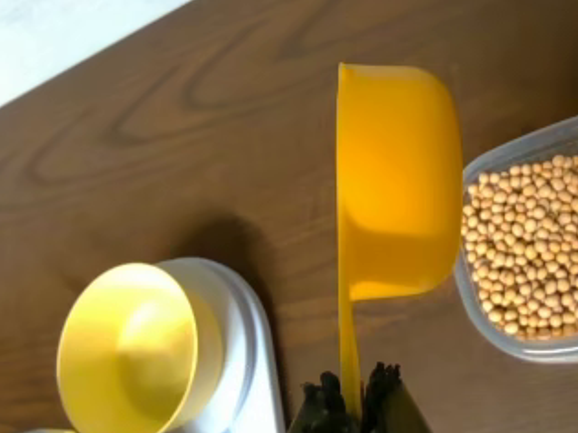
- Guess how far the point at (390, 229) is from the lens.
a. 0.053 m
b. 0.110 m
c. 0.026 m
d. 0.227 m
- b
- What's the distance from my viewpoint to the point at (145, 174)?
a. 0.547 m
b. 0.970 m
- a
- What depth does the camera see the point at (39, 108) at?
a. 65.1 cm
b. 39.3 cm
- a
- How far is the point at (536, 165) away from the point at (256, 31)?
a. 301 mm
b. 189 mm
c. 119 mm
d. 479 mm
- a
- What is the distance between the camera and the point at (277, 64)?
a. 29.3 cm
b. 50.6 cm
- b
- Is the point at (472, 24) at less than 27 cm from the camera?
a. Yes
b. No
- b
